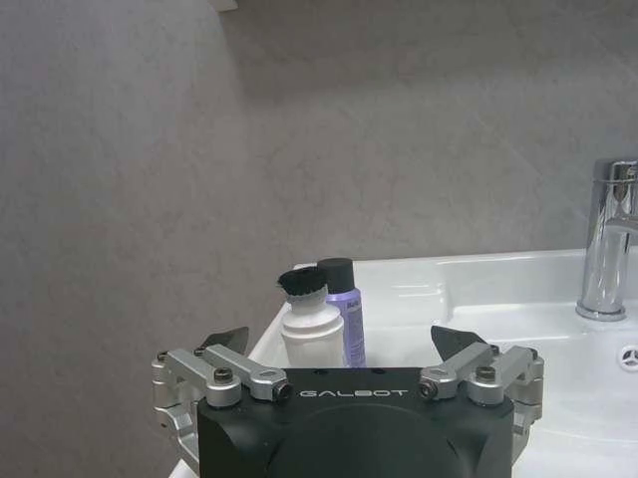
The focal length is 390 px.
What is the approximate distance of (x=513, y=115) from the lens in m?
0.495

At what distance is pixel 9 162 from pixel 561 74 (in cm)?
79.4

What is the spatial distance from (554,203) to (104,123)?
64.0 cm

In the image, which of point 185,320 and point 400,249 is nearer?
point 400,249

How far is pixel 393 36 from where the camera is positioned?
495mm

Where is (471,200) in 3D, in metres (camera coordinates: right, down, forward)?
(0.201, -0.058, 0.523)

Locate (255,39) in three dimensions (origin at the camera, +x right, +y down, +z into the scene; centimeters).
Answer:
(-8.7, -27.3, 51.8)

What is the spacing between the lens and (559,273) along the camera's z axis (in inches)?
19.60

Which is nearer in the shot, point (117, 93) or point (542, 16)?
point (542, 16)

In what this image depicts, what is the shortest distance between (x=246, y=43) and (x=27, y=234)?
1.514ft

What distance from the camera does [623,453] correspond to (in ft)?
1.256

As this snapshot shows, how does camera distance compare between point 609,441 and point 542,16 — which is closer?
point 609,441

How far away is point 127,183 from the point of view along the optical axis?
0.584 metres

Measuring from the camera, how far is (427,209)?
1.750 feet

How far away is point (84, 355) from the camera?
65.8 centimetres

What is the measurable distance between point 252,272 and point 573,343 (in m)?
0.418

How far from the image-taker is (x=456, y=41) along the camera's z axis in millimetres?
487
